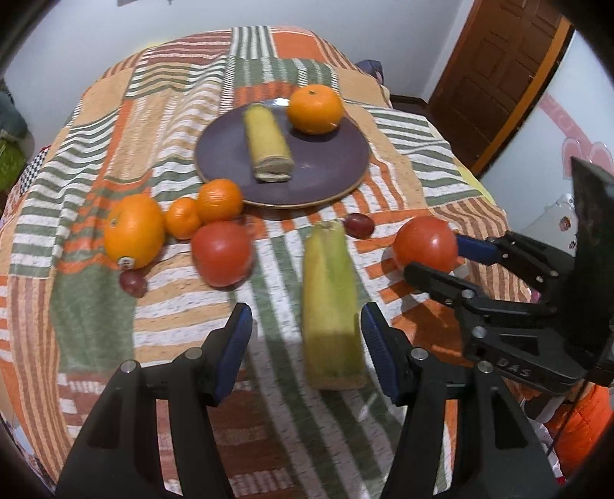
- Any idea how wide the yellow-green corn cob at x=333, y=359 is? Round it.
- 0.03 meters
- For the plate and the yellow-green corn cob at x=333, y=359, which is farther from the camera?
- the plate
- How distant is the striped patchwork cloth at x=286, y=439 from the yellow-green corn cob at x=333, y=359? Round it.
- 0.06 meters
